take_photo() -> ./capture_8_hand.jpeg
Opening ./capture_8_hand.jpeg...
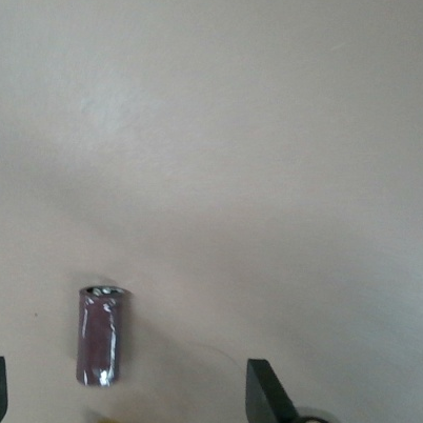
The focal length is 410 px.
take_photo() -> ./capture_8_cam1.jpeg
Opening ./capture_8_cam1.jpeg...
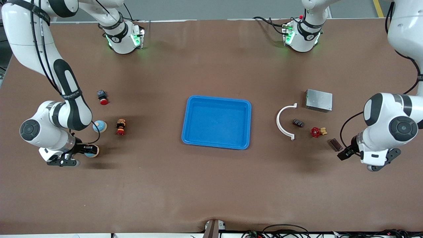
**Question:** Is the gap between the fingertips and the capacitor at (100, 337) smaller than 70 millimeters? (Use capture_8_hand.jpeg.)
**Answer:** no

